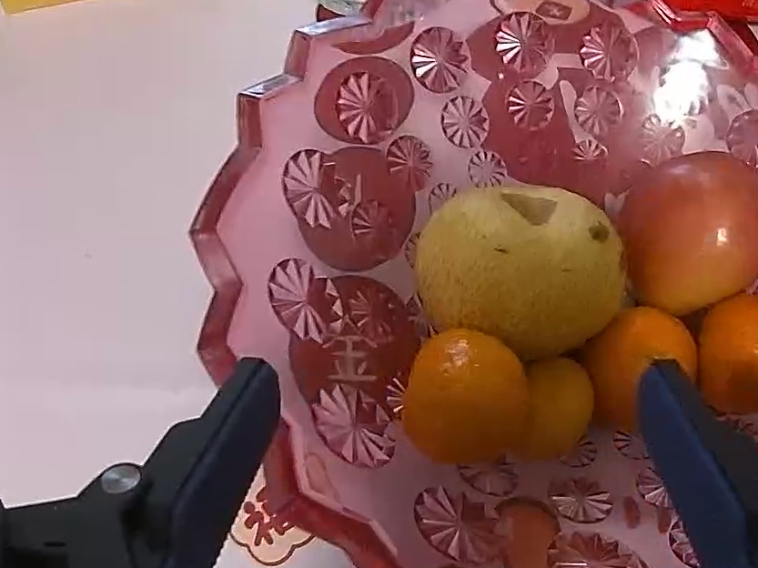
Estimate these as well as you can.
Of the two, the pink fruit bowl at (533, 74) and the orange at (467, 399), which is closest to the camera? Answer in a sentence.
Between the pink fruit bowl at (533, 74) and the orange at (467, 399), the lens is nearest to the orange.
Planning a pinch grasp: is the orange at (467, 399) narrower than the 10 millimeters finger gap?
no
